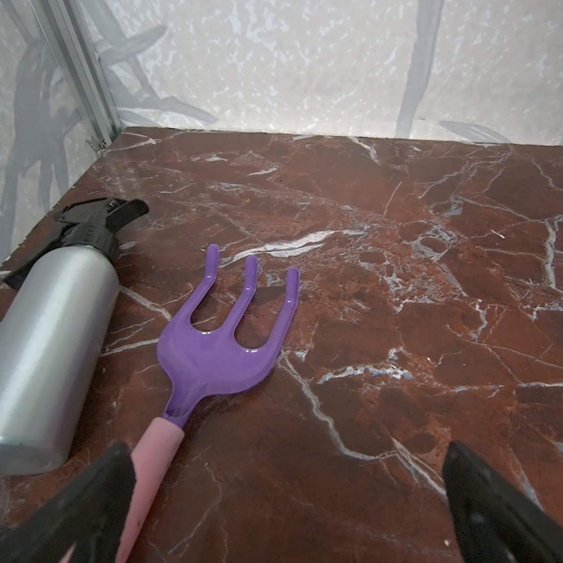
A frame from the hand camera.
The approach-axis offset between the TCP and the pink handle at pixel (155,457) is 1.3 inches.
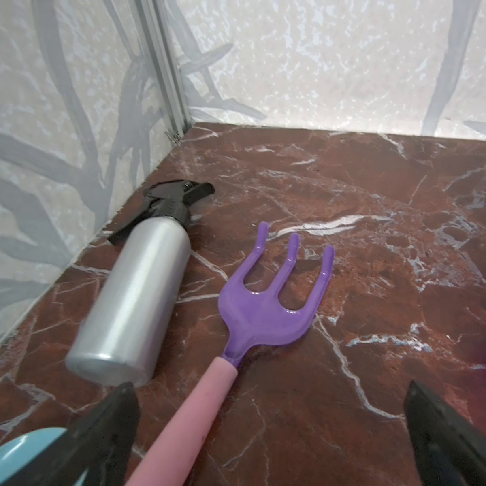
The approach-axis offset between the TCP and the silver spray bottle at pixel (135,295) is 3.2 inches.
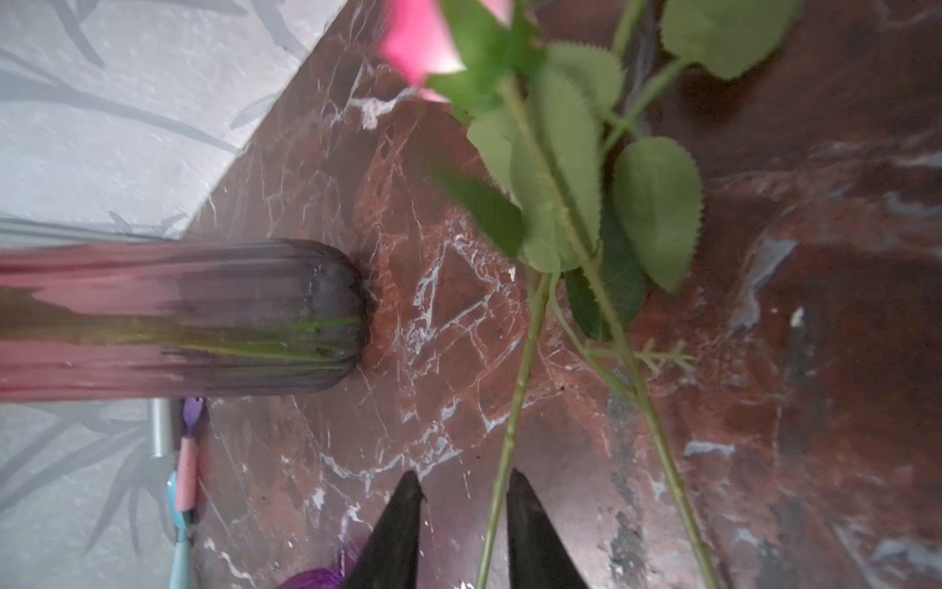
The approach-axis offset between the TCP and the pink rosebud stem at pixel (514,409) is 2.4 inches.
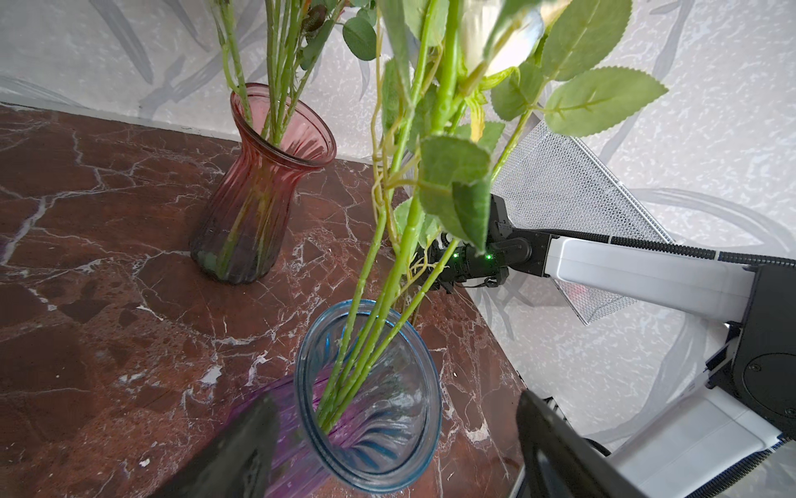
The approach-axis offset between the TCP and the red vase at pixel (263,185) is 8.6 inches.
